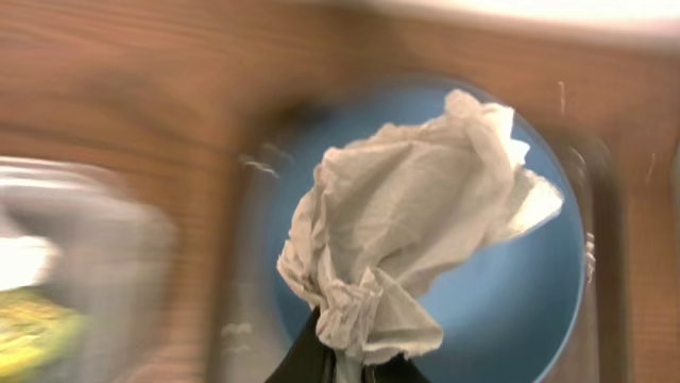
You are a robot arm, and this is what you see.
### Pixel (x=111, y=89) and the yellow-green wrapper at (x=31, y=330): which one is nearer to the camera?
the yellow-green wrapper at (x=31, y=330)

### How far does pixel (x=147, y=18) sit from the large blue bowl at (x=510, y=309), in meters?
0.339 m

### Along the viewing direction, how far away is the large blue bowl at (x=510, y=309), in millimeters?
232 mm

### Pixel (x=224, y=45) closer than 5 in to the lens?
no

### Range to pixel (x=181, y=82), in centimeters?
25.8 cm

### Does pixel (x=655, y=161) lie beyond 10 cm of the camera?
yes

